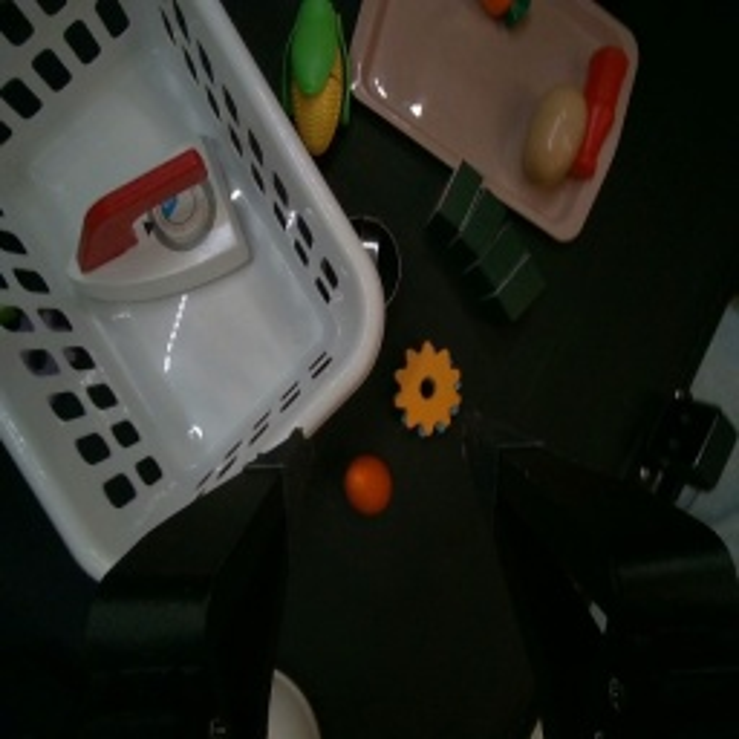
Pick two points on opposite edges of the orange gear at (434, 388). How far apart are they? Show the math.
Actual span ≈ 4.3 cm
Endpoints: (399, 388), (457, 388)
Span in pixels = 457 - 399 = 58 px
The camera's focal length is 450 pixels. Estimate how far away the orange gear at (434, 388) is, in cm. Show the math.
Depth = focal length · actual span / span in pixels = 450 · 4.3 / 58 = 33.4 cm
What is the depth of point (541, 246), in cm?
35.7
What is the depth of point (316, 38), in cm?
31.1
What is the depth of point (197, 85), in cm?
32.0
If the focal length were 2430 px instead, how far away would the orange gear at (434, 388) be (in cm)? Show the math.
Depth = focal length · actual span / span in pixels = 2430 · 4.3 / 58 = 180.2 cm
